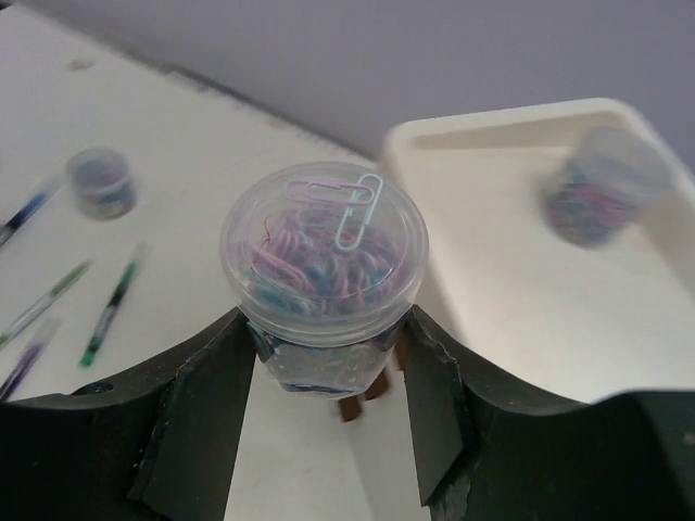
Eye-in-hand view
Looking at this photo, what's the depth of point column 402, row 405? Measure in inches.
Roughly 11.7 inches.
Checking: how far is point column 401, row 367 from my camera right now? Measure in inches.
Roughly 10.5 inches.
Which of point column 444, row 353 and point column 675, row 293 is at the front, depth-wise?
Point column 444, row 353.
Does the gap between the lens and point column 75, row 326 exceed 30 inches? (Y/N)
N.
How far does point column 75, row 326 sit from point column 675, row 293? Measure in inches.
Roughly 19.7 inches.
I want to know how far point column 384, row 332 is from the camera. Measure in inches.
Roughly 4.8 inches.
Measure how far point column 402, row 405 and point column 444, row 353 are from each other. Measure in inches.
Roughly 8.4 inches.
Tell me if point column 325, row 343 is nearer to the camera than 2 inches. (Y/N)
N.
